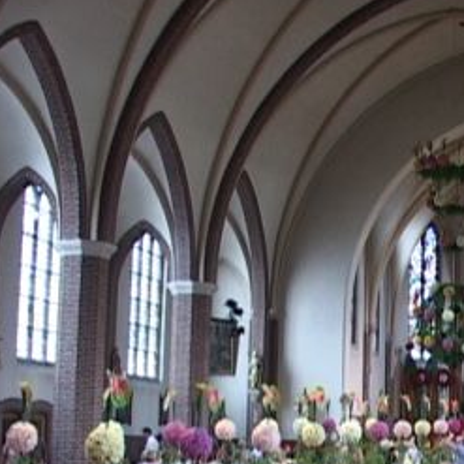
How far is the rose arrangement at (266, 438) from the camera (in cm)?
953.9
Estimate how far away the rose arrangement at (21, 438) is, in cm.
707.4
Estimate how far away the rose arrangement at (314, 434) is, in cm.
1107.0
